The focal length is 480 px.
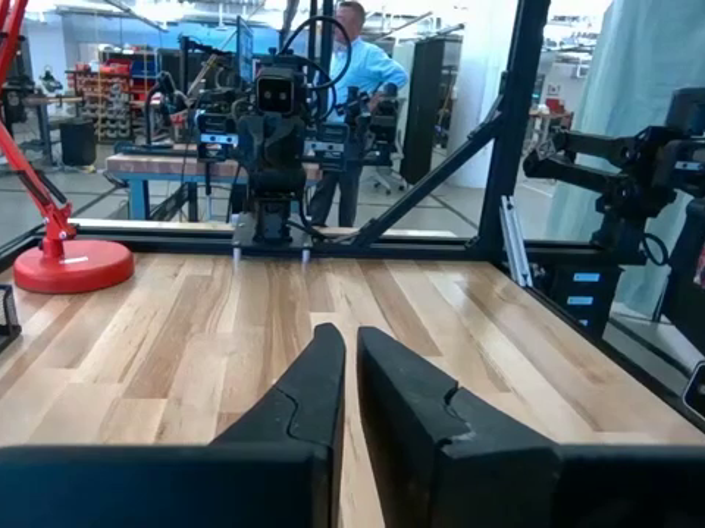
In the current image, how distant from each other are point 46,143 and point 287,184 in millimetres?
5047

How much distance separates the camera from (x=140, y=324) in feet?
1.655

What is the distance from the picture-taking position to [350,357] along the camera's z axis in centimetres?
47.1

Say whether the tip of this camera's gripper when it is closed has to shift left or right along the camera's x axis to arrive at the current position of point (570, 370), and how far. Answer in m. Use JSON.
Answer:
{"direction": "right", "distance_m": 0.218}

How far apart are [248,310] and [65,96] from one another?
513.3 cm

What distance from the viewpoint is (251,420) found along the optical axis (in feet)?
0.207

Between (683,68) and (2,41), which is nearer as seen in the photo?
(2,41)

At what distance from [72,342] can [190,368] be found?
0.135m

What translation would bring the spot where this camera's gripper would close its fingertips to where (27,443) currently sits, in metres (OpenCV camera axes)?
(-0.238, 0.111, 0.214)

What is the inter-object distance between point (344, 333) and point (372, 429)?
43.9 centimetres

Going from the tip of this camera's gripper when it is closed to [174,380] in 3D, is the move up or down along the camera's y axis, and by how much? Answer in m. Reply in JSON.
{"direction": "down", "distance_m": 0.085}

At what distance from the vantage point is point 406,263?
77.4 centimetres

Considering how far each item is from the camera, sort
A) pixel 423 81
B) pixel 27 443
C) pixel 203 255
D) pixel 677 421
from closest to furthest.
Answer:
1. pixel 27 443
2. pixel 677 421
3. pixel 203 255
4. pixel 423 81

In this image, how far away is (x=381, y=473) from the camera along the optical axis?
8.5cm

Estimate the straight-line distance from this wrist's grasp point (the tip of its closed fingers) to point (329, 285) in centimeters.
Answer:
55.5

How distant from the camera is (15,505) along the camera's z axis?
34mm

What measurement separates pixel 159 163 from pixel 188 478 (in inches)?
72.05

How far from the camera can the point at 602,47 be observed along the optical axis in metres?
2.666

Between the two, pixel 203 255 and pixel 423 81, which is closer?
pixel 203 255

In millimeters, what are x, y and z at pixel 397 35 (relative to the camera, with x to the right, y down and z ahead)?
(428, -2234, 4706)

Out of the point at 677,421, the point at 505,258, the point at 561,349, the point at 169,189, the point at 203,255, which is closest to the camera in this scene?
the point at 677,421

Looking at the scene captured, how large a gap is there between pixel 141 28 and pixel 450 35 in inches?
117.22

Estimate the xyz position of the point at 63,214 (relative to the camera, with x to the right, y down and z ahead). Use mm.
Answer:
(-375, -64, 588)

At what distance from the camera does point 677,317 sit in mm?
2508

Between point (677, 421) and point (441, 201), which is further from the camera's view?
point (441, 201)

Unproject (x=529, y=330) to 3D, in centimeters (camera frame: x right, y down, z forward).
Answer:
(20.7, 7.9, 57.8)

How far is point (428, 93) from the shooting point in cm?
456.1
